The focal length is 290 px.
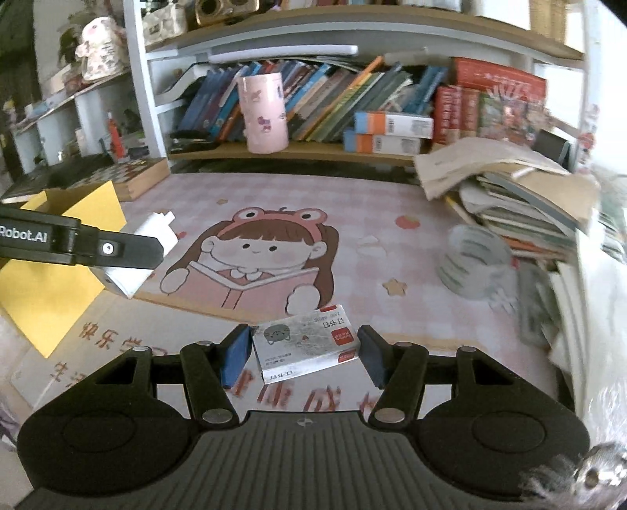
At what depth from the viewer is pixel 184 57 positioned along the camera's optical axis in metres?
0.644

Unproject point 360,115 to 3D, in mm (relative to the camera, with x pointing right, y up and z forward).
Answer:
(104, 267, 483)

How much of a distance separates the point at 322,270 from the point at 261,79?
395 mm

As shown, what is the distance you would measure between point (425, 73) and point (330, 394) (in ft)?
1.901

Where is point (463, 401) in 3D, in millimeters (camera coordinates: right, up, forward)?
(37, -33, 55)

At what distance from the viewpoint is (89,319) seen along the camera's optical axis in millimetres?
284

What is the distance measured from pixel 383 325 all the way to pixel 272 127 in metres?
0.442

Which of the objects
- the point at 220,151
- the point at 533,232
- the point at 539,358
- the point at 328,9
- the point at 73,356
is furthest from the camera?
the point at 220,151

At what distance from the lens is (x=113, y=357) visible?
24.3 cm

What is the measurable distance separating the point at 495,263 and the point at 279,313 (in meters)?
0.245

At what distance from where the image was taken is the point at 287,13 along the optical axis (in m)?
0.389

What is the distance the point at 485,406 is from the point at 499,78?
0.633m

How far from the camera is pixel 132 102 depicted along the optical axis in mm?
870

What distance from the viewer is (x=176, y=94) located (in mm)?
566

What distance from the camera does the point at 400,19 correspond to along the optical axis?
367mm

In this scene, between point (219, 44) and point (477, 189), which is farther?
point (219, 44)

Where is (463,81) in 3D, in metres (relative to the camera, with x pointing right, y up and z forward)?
(0.319, 0.358, 0.438)

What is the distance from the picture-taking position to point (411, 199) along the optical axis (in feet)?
1.491

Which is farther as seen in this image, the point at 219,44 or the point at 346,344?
the point at 219,44

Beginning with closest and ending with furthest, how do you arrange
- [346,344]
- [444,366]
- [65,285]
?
[444,366], [346,344], [65,285]

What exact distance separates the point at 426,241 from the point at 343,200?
0.516ft

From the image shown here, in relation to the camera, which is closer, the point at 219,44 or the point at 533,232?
the point at 533,232

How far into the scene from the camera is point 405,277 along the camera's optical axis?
312 millimetres
